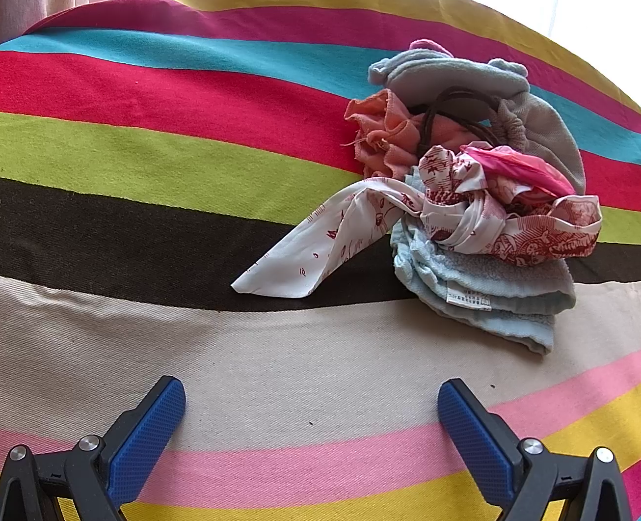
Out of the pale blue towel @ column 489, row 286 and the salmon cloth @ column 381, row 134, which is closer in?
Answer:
The pale blue towel
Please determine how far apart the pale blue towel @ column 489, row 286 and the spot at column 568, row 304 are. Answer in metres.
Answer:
About 0.05 m
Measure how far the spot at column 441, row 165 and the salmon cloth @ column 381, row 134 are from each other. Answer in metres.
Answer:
About 0.05 m
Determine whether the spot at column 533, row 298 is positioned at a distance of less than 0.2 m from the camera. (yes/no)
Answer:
Yes
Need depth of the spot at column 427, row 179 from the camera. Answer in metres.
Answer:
About 0.12 m
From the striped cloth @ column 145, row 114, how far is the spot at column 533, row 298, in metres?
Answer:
About 0.23 m
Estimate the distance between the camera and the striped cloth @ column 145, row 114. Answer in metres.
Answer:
About 0.14 m
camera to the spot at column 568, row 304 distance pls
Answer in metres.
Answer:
About 0.12 m
